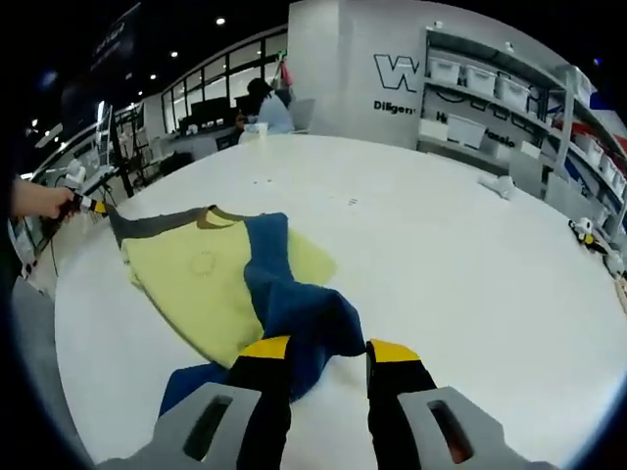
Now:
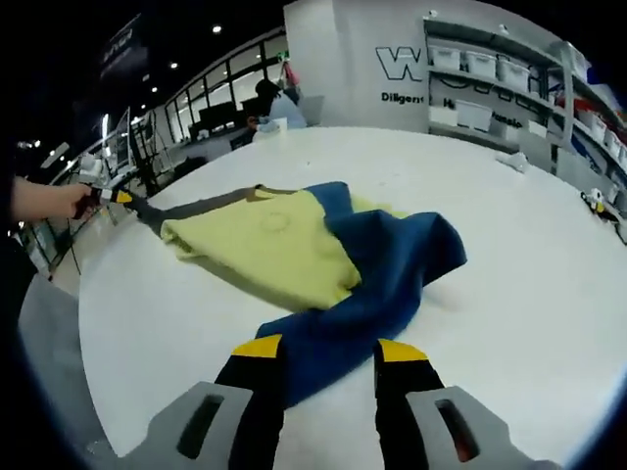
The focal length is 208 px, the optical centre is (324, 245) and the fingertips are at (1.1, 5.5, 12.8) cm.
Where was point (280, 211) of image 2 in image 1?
[211, 251]
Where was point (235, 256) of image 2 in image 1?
[163, 295]
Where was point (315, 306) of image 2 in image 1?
[218, 362]
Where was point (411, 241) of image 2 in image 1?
[303, 315]
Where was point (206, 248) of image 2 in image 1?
[144, 280]
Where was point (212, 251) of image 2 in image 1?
[148, 285]
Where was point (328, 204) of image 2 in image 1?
[258, 245]
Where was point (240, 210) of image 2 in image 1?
[180, 241]
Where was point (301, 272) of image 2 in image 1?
[211, 324]
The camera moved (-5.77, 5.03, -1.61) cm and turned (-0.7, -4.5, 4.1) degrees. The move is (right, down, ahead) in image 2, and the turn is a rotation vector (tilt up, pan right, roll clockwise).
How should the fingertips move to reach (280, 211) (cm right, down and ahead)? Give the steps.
In image 1: (211, 251)
Lens distortion: too large to triangulate
Depth by eye ≈ 24.4 cm
Right of the camera = (x − centre x) × depth / focal length = (280 − 324) × 24.4 / 208 = -5.2 cm
Down from the camera = (y − centre y) × depth / focal length = (211 − 245) × 24.4 / 208 = -4.0 cm
Offset = (right, down, depth) − fingertips = (-5.2, -4.0, 24.4) − (1.1, 5.5, 12.8) = (-6.3, -9.5, 11.6) cm
Between the fingers? no
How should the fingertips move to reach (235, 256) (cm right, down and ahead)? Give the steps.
In image 1: (163, 295)
Lens distortion: too large to triangulate
Depth by eye ≈ 20.0 cm
Right of the camera ≈ -9.2 cm
Down from the camera ≈ 1.1 cm
Offset = (right, down, depth) − fingertips = (-9.2, 1.1, 20.0) − (1.1, 5.5, 12.8) = (-10.3, -4.4, 7.2) cm
Between the fingers? no
